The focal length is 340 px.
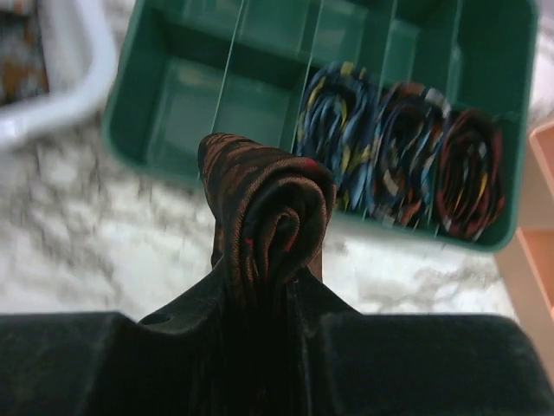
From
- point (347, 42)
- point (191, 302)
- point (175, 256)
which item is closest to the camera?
point (191, 302)

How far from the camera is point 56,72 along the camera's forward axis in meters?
0.277

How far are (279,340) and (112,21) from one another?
31.7cm

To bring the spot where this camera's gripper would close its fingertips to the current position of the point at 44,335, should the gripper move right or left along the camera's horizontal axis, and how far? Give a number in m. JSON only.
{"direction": "left", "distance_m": 0.016}

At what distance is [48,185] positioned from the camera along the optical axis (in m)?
0.274

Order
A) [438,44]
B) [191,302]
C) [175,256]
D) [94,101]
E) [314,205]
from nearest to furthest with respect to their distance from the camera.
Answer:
[191,302], [314,205], [94,101], [175,256], [438,44]

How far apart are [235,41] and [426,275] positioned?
27.5 centimetres

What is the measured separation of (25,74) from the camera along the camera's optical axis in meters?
0.264

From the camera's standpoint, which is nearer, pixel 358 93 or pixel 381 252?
pixel 358 93

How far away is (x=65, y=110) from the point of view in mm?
184

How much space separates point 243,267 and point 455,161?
246mm

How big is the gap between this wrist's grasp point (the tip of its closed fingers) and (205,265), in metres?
0.159

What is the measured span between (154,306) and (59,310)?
73 mm

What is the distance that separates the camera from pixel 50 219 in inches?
10.70

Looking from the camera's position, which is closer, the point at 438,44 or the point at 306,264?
the point at 306,264

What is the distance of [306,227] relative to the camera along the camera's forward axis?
10.6 centimetres

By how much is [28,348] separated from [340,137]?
0.808ft

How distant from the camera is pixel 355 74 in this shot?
259 mm

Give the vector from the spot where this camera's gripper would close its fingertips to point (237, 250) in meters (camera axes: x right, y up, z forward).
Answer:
(-0.006, 0.008, -0.054)

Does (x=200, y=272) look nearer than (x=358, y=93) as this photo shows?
No

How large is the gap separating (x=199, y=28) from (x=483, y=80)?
26.4 cm

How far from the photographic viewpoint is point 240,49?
0.849 feet

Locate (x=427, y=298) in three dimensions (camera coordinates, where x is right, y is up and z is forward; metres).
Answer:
(0.146, -0.087, 0.335)

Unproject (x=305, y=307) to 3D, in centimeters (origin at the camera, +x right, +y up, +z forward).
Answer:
(0.6, -2.3, 8.0)

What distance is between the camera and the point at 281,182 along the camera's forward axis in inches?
3.79

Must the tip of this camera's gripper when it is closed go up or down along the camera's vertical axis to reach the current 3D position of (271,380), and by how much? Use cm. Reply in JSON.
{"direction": "down", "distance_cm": 3.2}

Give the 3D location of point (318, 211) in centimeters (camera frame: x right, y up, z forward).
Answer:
(1.2, 0.0, 10.4)
